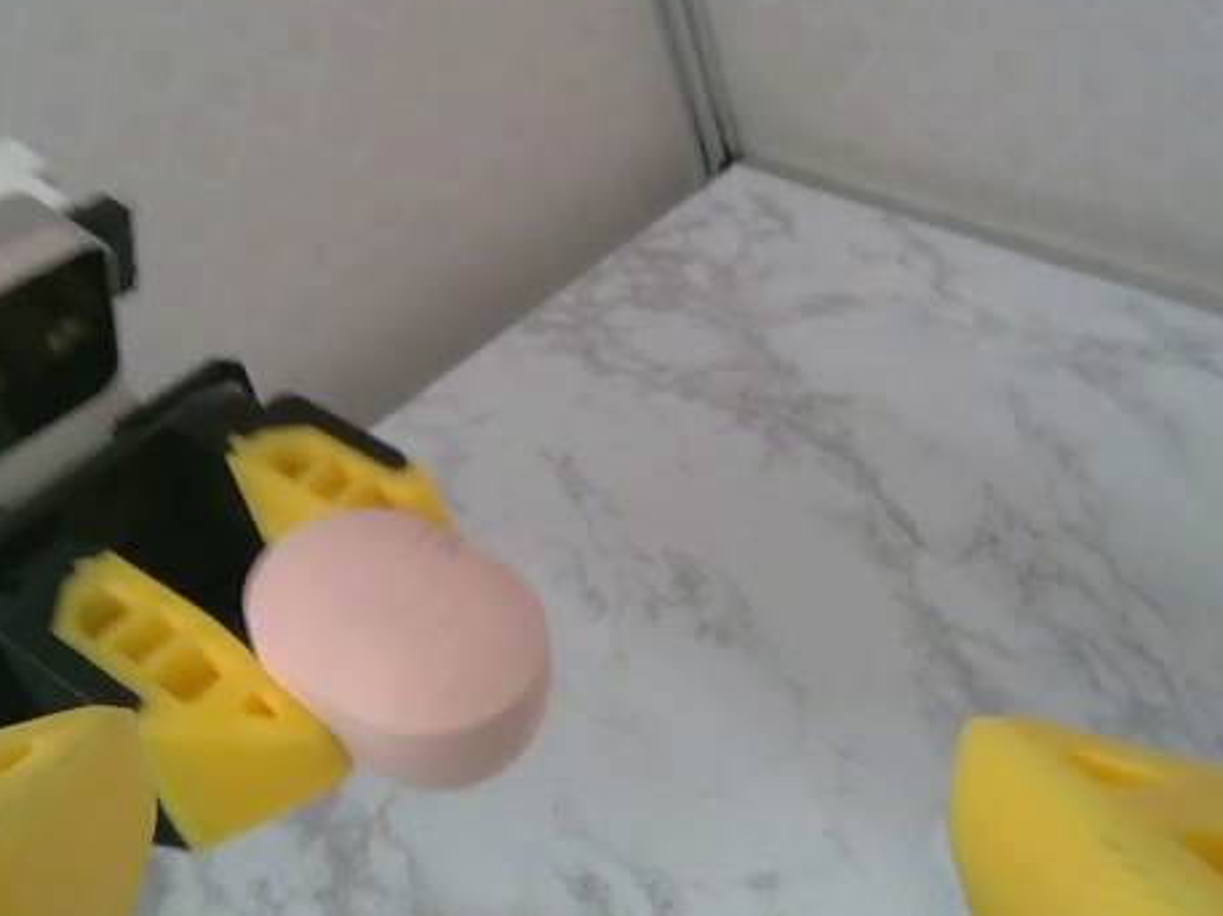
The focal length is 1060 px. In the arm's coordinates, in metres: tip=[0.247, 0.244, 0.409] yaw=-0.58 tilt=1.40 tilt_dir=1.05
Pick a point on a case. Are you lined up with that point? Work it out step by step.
Case: at (399, 644)
Where the gripper would land if it went straight down: below the picture
Gap right in the picture: about -0.045 m
Gap up in the picture: about 0.064 m
Picture right, in the arm's axes = (cos(yaw), sin(yaw)) = (cos(-0.58), sin(-0.58)) = (0.836, -0.548)
Picture up, in the arm's axes = (-sin(yaw), cos(yaw)) = (0.548, 0.836)
Move = gap right * picture right + gap up * picture up = -0.045 * (0.836, -0.548) + 0.064 * (0.548, 0.836) = (-0.003, 0.078) m
Goal = tip + move = (0.247, 0.244) + (-0.003, 0.078) = (0.244, 0.322) m
Length of the move = sqrt((-0.003)^2 + 0.078^2) = 0.078 m
Lined up (within 0.02 m)? 0.078 >= 0.02, so no
